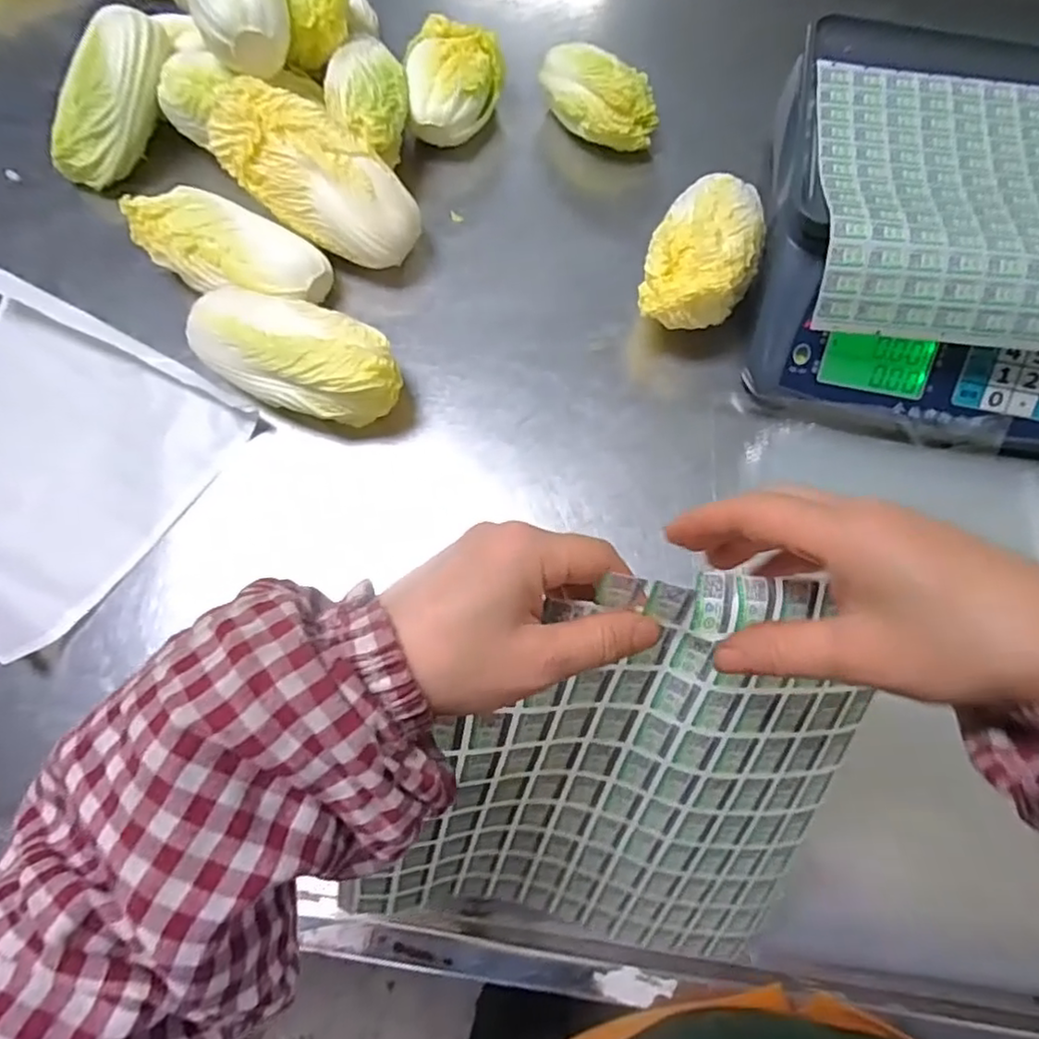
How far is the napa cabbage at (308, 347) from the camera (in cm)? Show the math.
Opposite edges: (185, 325), (404, 385)
Physical size ≈ 19.0 cm
Apparent size = sqrt((404 - 185)^2 + (385 - 325)^2) = 227 px
Focal length ≈ 650 px
Depth = focal length * physical size / apparent size = 650 * 19.0 / 227 = 54.4 cm
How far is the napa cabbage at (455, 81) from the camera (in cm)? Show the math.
Opposite edges: (442, 15), (443, 148)
Physical size ≈ 13.9 cm
Apparent size = sqrt((443 - 442)^2 + (148 - 15)^2) = 133 px
Depth = focal length * physical size / apparent size = 650 * 13.9 / 133 = 67.9 cm
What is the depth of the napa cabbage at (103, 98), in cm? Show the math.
Opposite edges: (140, 10), (81, 186)
Physical size ≈ 17.8 cm
Apparent size = sqrt((140 - 81)^2 + (186 - 10)^2) = 186 px
Depth = focal length * physical size / apparent size = 650 * 17.8 / 186 = 62.2 cm
